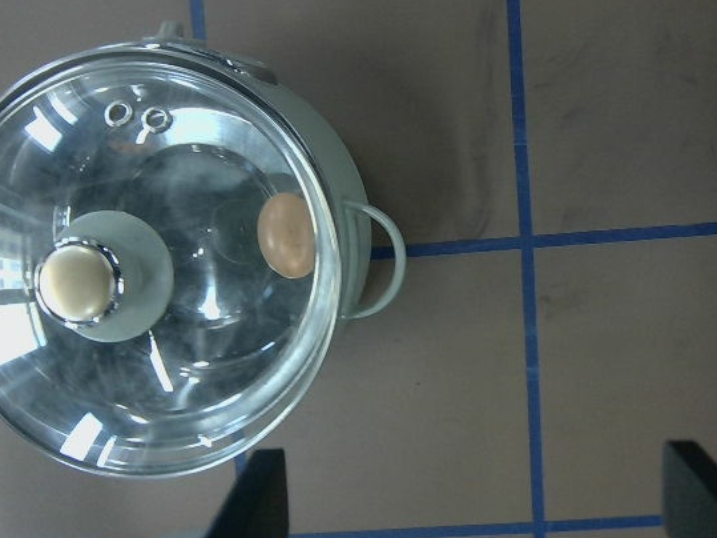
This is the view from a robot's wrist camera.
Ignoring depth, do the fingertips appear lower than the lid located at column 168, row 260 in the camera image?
yes

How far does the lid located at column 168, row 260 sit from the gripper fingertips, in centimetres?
22.6

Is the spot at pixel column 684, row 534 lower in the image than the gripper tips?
yes

